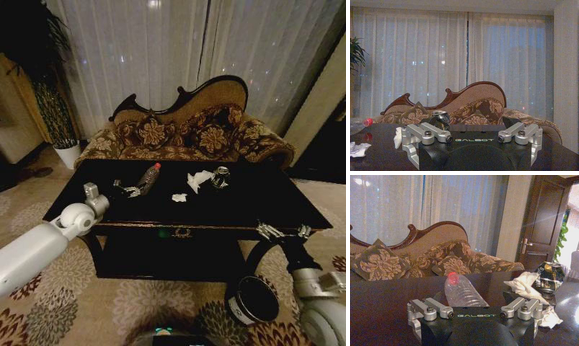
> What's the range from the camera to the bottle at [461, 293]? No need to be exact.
1 foot.
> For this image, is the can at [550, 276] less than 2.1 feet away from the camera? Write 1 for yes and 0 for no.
1
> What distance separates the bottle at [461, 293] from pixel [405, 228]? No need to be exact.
7 feet.
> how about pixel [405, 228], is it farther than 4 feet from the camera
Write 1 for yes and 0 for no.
1
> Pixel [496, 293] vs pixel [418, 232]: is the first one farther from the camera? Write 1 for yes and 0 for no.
0
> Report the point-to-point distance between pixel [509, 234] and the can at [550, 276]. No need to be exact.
7 feet.
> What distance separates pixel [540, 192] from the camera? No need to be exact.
7 feet.
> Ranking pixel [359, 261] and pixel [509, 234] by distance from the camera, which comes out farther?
Pixel [509, 234].
